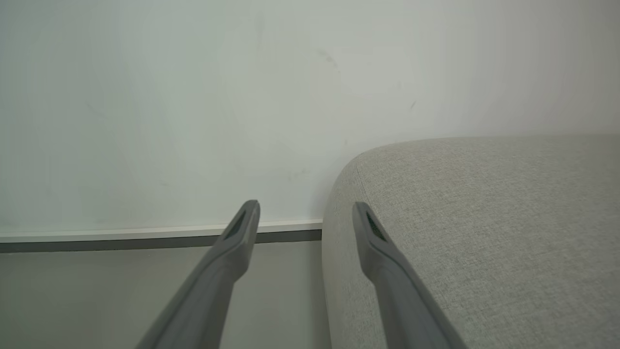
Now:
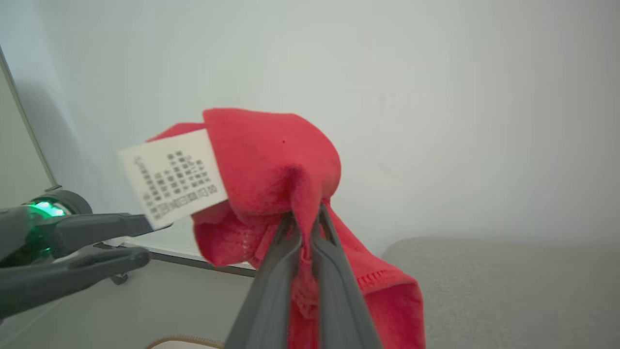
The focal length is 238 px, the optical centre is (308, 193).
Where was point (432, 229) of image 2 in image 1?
[372, 128]
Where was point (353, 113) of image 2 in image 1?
out of view
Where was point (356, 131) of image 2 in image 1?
out of view
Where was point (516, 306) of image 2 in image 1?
[523, 187]
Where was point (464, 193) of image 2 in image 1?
[412, 73]
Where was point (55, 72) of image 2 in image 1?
out of view
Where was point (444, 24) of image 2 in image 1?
out of view
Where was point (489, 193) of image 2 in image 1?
[440, 71]
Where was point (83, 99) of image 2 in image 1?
out of view
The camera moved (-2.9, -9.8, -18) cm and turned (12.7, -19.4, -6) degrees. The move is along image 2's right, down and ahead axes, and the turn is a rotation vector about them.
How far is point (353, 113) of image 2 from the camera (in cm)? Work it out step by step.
Match in image 1: out of view, so can't triangulate
Estimated depth ≈ 54.0 cm
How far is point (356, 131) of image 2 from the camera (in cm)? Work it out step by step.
Match in image 1: out of view, so can't triangulate
Estimated depth ≈ 55.2 cm
